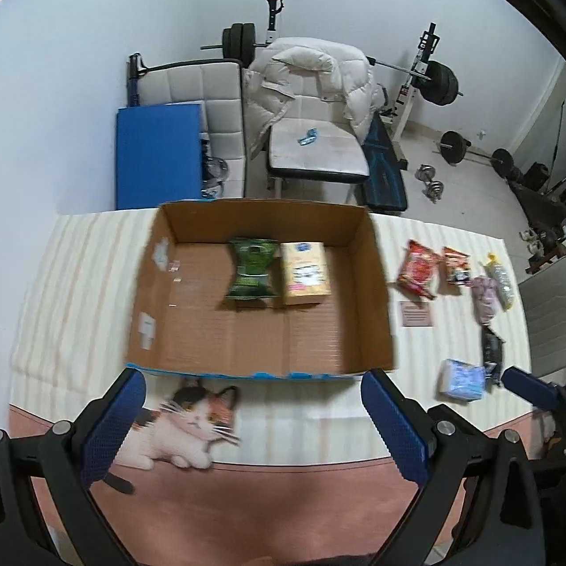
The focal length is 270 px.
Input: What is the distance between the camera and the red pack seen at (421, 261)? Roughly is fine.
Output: The camera is 443 mm from the red pack seen at (421, 261).
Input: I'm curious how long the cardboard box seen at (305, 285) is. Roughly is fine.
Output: I'd say 99 mm.
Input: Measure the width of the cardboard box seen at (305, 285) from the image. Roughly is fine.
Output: My estimate is 70 mm.
